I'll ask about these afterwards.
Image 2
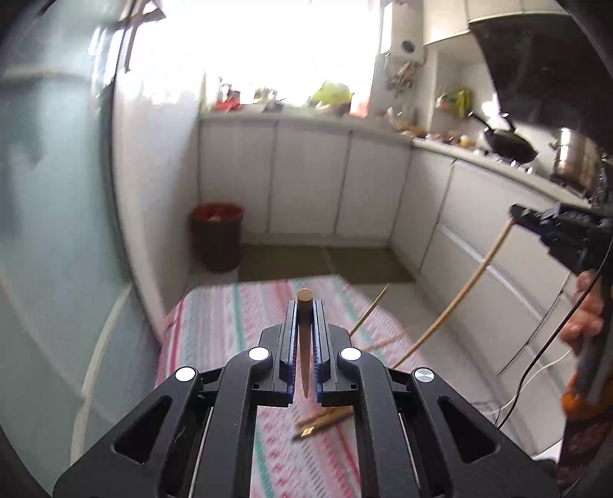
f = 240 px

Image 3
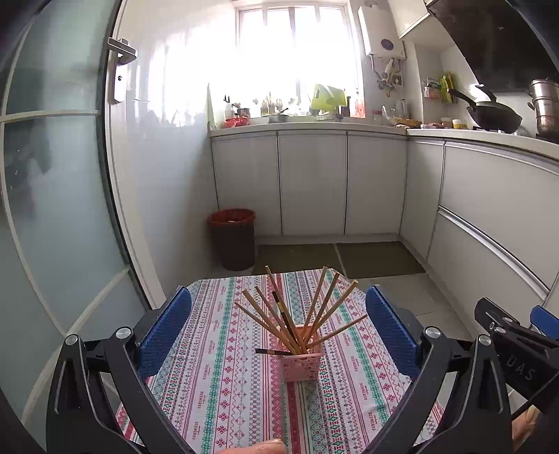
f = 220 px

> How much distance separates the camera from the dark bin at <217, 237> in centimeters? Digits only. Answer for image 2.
105.0
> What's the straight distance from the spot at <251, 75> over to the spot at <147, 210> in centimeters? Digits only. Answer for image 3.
158.7
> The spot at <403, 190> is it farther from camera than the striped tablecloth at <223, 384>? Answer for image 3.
yes
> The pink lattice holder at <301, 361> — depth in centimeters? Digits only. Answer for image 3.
31.0
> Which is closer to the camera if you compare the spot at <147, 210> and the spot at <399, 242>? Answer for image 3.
spot at <147, 210>
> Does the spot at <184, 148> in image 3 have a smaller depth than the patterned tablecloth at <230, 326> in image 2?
no
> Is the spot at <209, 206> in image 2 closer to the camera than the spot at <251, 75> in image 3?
yes
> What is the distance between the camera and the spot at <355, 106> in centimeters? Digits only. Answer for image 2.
157.9
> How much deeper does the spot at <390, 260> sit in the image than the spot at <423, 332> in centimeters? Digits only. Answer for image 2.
52.5
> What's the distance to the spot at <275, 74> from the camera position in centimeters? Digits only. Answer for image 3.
152.6
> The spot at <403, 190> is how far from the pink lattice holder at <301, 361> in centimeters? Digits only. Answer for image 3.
126.6
